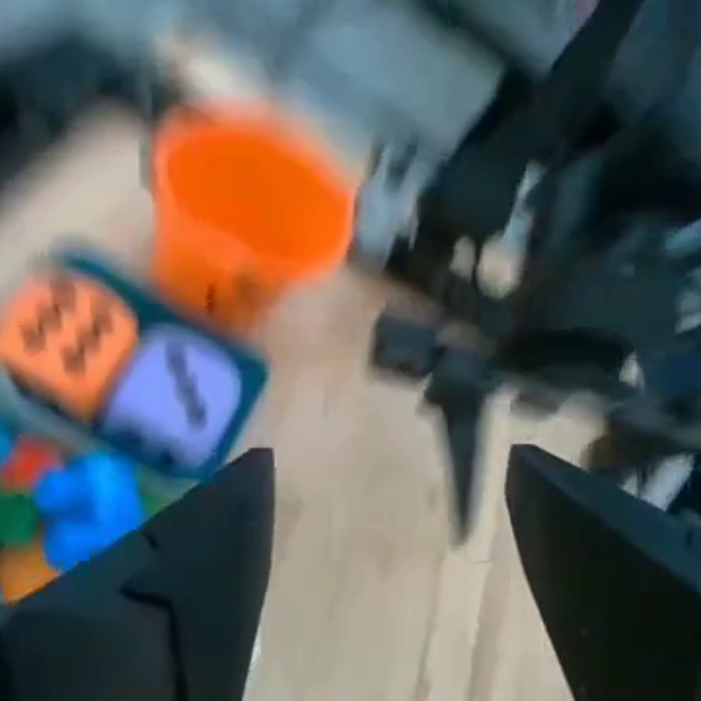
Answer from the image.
Operator: Rotate the picture 90 degrees clockwise: which edge, top or bottom, is the orange die @ <65, 324> now closer to?
Robot: Top
Operator: Suppose a fan blew on the orange die @ <65, 324> from the side that faces the centre of the picture. Which way would it get pushed, left or right?
Robot: Left
Operator: Is the purple die @ <174, 400>'s pixel x-coordinate greater than half the image width?
Robot: No
